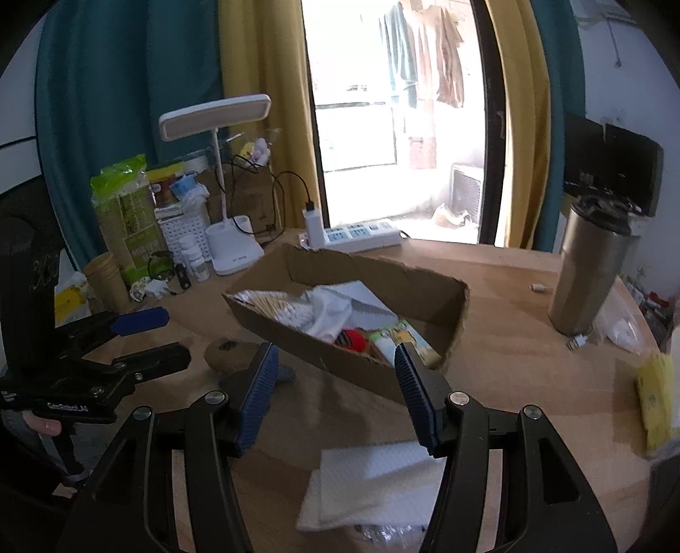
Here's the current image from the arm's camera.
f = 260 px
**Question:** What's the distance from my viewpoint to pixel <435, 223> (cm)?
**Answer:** 181.8 cm

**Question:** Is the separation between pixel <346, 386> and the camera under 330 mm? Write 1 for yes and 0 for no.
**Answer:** 1

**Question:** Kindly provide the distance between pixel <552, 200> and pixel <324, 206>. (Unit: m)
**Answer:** 0.873 m

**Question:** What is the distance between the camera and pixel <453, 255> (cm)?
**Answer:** 42.6 cm

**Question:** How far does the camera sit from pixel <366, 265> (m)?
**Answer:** 0.312 m

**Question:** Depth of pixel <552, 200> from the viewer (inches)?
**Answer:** 28.1 in

